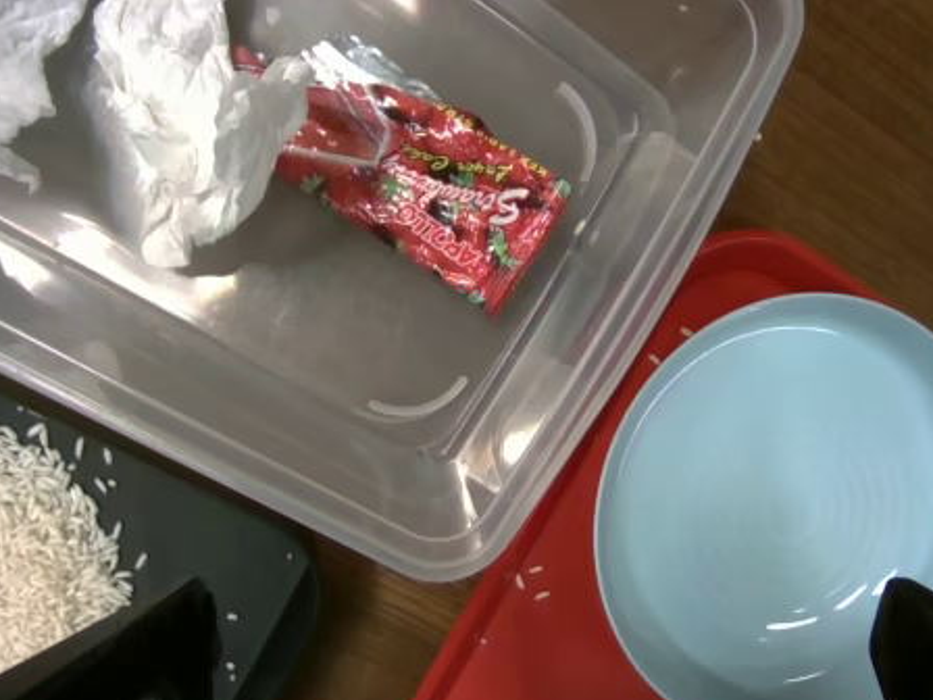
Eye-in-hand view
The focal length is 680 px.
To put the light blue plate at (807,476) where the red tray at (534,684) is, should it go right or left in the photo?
Left.
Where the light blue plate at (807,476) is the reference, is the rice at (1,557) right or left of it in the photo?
Left.
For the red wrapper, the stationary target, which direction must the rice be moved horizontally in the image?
Right.
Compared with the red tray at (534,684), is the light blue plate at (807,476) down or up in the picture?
Up.
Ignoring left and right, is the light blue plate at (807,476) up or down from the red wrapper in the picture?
Down.
